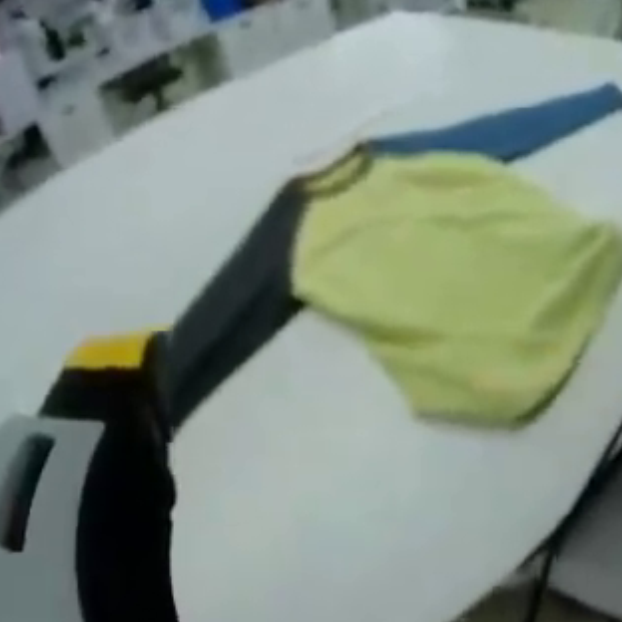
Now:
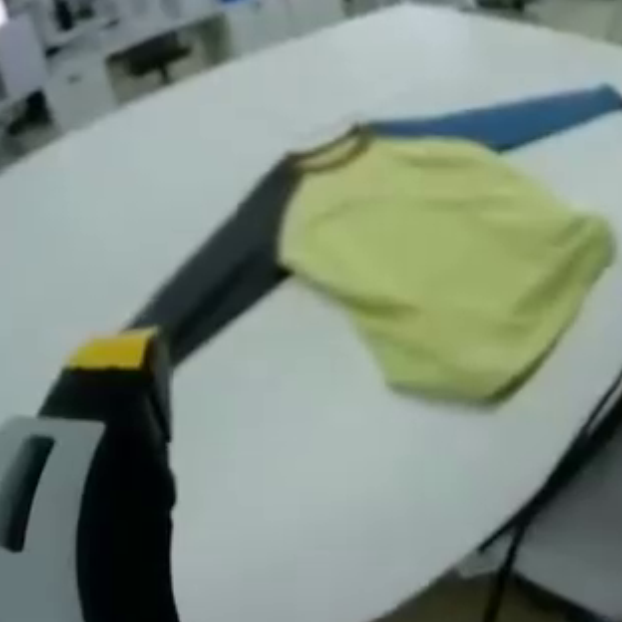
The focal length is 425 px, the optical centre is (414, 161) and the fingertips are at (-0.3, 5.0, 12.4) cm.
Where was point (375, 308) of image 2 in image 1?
[394, 335]
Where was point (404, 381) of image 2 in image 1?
[429, 409]
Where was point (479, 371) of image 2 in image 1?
[504, 394]
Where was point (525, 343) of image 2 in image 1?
[549, 362]
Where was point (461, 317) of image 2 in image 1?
[481, 339]
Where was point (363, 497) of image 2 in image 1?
[396, 529]
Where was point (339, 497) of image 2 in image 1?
[372, 530]
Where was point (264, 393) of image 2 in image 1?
[287, 429]
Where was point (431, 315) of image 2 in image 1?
[451, 340]
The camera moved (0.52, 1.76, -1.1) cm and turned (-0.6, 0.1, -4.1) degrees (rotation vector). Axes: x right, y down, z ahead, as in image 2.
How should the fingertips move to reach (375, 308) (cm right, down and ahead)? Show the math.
Same point in image 1: (394, 335)
Lens distortion: too large to triangulate
Depth ~ 36.2 cm
Right of the camera ~ -3.4 cm
Down from the camera ~ 13.1 cm
Offset = (right, down, depth) - fingertips = (-3.4, 13.1, 36.2) - (-0.3, 5.0, 12.4) = (-3.1, 8.1, 23.8) cm
Would closing now pinch that exact spot? no
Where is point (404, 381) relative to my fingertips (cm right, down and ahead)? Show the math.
Same point in image 1: (429, 409)
Lens distortion: too large to triangulate
Depth ~ 30.2 cm
Right of the camera ~ -0.7 cm
Down from the camera ~ 17.3 cm
Offset = (right, down, depth) - fingertips = (-0.7, 17.3, 30.2) - (-0.3, 5.0, 12.4) = (-0.4, 12.3, 17.8) cm
Would closing now pinch that exact spot? no
